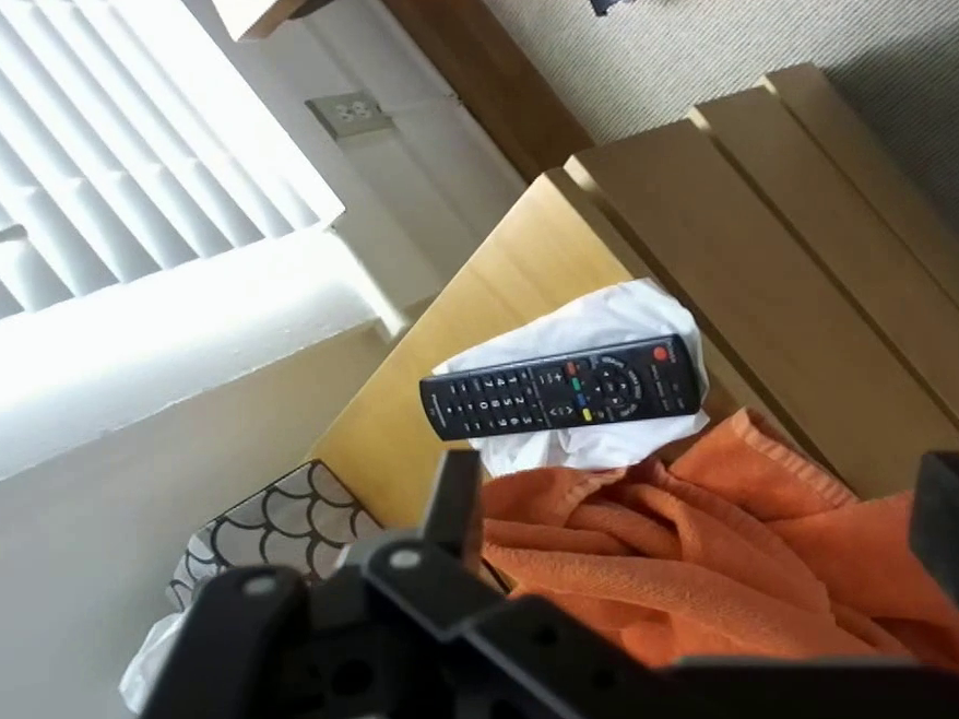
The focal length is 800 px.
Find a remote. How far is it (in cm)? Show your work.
Location: (559, 387)
Opposite edges: (558, 354), (566, 430)
Apparent size = sqrt((566 - 558)^2 + (430 - 354)^2) = 76 px
True size: about 5.1 cm
Distance = focal length * true size / apparent size = 800 * 5.1 / 76 = 53.7 cm
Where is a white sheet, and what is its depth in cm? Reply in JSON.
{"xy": [593, 323], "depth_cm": 49.7}
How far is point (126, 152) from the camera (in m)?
0.835
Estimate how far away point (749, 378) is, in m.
0.520
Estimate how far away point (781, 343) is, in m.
0.563
